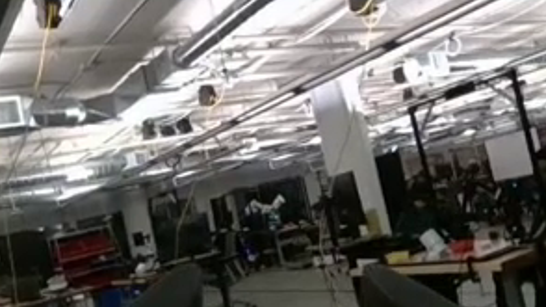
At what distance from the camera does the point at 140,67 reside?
18.851 ft

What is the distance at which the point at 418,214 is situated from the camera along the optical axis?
12.929 ft

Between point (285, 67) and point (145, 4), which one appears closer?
point (145, 4)

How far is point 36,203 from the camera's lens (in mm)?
5730

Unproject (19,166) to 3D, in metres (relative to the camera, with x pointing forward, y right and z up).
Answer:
(5.690, -2.454, -0.125)

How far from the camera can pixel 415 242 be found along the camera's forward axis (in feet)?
12.979

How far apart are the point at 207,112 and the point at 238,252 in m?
1.437

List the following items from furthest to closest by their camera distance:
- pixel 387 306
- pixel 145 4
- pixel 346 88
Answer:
pixel 346 88, pixel 145 4, pixel 387 306

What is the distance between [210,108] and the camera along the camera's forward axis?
6.084 meters

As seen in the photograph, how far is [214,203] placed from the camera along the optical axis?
20.177ft

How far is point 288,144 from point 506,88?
251.1 cm

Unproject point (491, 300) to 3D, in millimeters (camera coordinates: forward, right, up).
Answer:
(3675, 1308, -886)

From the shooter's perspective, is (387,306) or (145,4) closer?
(387,306)

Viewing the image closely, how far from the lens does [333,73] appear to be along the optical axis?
5.868 meters

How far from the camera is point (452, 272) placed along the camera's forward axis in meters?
3.469

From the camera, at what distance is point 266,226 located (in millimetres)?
6084

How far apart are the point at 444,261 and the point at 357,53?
2.831 m

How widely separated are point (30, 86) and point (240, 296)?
2.911 meters

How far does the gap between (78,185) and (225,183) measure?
4.825ft

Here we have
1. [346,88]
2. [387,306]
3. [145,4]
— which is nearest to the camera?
[387,306]

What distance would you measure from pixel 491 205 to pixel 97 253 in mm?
3739

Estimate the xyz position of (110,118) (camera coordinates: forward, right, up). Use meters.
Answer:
(5.876, -1.602, 0.344)
